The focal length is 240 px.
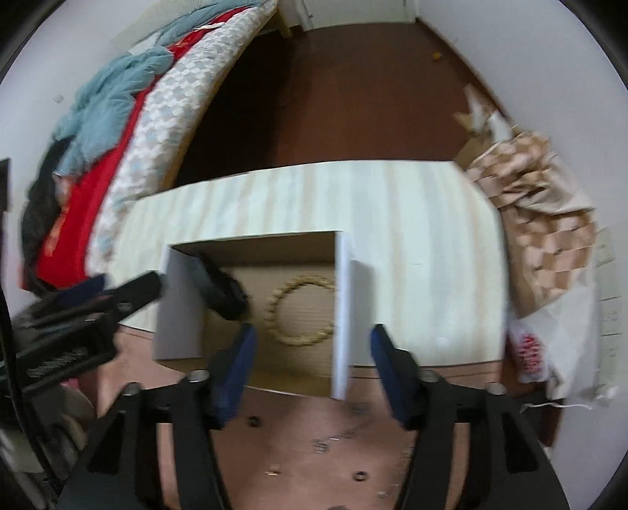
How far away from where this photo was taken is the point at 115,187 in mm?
368

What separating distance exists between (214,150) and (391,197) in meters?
1.015

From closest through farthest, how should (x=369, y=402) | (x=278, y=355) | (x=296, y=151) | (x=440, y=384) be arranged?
(x=440, y=384), (x=369, y=402), (x=278, y=355), (x=296, y=151)

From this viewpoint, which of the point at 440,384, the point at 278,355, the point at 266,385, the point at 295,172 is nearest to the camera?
the point at 440,384

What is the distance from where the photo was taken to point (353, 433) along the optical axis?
0.190 m

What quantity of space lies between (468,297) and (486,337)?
0.044 metres

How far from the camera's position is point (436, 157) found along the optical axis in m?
0.713

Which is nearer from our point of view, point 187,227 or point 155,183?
point 187,227

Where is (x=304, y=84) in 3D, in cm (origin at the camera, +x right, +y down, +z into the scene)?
(-4.0, -92.9, 97.5)

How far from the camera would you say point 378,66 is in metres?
0.912

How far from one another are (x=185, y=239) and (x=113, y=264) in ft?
0.665

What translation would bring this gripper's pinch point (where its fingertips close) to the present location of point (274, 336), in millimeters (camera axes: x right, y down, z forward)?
(-38, 32, 101)

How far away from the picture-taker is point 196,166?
962 millimetres

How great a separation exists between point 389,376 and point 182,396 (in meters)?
0.075

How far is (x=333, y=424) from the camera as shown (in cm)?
19.7

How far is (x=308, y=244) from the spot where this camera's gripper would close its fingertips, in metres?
0.089

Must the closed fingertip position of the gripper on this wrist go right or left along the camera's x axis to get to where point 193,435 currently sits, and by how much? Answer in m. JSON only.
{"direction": "left", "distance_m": 0.034}

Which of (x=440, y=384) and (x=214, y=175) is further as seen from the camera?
(x=214, y=175)

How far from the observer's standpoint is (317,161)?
813 mm

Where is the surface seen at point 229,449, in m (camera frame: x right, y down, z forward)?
(-0.097, 0.212, 0.210)

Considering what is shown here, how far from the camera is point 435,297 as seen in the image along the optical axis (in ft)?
0.670

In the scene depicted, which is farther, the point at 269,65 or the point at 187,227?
the point at 269,65

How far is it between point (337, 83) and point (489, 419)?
50.73 inches

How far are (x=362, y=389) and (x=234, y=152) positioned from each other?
1.022 metres

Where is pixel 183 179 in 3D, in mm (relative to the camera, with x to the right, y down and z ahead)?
(-599, -405, 954)

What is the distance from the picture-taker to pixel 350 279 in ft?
0.744

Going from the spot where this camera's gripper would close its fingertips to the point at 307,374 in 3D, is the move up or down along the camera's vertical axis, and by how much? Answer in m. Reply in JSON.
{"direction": "down", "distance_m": 0.067}
